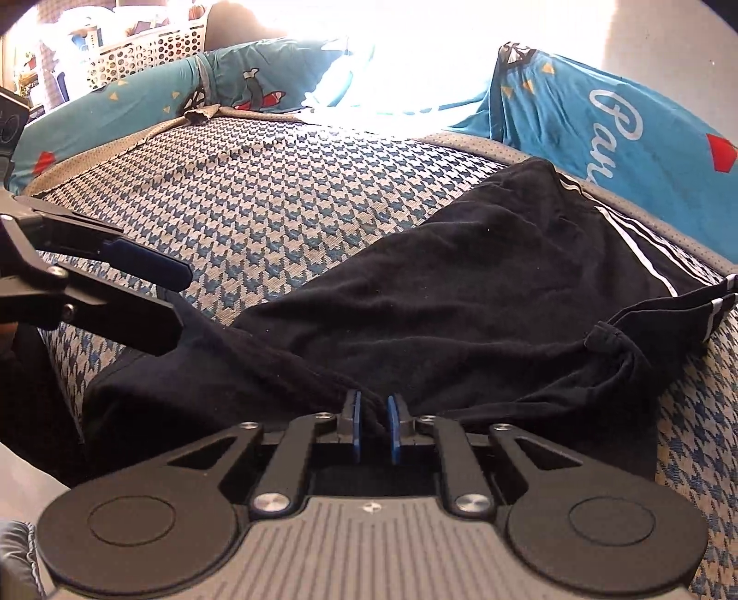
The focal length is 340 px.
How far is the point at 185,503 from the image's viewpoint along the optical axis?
53mm

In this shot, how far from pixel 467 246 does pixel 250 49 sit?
703mm

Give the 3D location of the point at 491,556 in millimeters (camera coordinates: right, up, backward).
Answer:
(19, -38, -44)

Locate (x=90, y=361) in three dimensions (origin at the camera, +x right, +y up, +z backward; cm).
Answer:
(-20.8, -3.0, -19.2)

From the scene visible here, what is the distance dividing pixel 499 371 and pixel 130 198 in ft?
1.581

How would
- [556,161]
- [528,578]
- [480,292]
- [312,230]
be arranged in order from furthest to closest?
[556,161] → [312,230] → [480,292] → [528,578]

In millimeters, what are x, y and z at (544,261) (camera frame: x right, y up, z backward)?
(140, 48, -250)

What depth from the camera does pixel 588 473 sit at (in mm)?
61

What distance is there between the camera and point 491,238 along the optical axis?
9.92 inches

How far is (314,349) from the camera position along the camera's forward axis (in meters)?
0.196

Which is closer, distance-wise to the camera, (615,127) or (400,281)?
(400,281)

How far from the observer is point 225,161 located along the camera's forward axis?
0.418 m

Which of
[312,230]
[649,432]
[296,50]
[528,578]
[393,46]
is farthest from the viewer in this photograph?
[296,50]

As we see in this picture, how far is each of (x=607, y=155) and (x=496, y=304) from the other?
325 mm

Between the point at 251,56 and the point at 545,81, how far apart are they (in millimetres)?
596

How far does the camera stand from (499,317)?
0.214 metres

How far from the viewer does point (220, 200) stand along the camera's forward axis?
345mm

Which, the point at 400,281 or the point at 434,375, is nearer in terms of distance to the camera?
the point at 434,375

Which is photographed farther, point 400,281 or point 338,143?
point 338,143

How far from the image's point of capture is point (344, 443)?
0.089 metres

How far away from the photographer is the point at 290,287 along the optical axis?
0.808 feet

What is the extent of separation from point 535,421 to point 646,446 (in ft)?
0.300

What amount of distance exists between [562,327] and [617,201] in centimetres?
26.2
